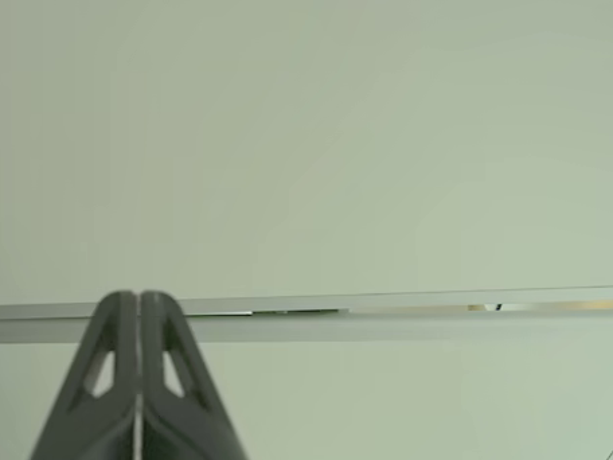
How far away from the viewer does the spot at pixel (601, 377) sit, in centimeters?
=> 108.9 centimeters
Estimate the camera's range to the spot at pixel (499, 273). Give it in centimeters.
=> 92.2 centimeters
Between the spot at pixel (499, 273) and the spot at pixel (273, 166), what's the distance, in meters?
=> 0.341 meters
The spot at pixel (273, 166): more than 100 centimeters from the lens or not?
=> nope
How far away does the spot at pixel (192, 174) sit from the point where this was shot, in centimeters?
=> 74.7 centimeters
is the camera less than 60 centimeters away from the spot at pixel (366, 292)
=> nope
